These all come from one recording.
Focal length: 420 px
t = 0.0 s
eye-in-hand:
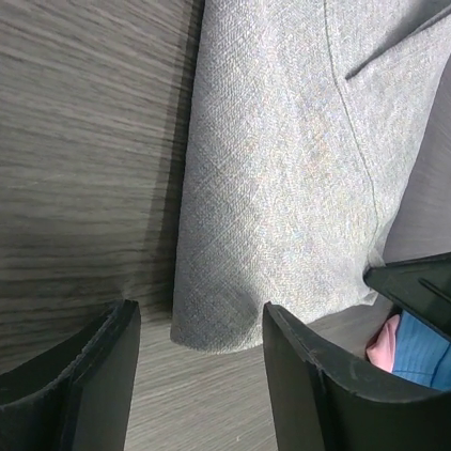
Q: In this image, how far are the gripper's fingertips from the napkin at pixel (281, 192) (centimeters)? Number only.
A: 6.9
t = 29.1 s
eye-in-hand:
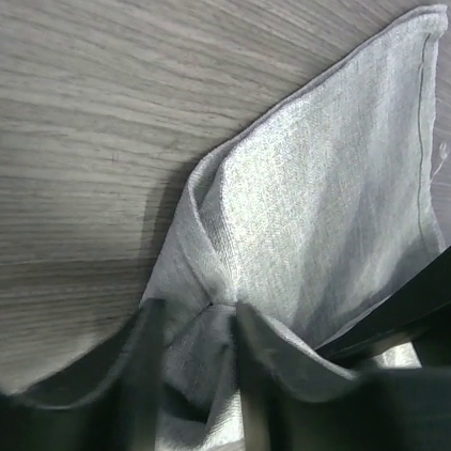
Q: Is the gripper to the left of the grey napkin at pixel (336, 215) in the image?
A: yes
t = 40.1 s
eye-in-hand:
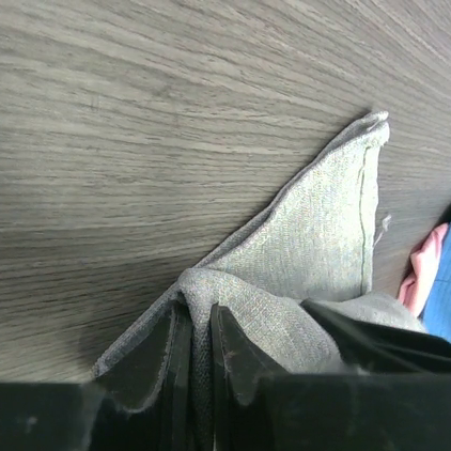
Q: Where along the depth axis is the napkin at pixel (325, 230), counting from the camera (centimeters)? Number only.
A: 21.3
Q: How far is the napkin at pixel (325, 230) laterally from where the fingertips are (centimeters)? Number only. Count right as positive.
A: 6.3
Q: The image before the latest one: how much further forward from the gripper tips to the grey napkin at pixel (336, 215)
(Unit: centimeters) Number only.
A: 7.7
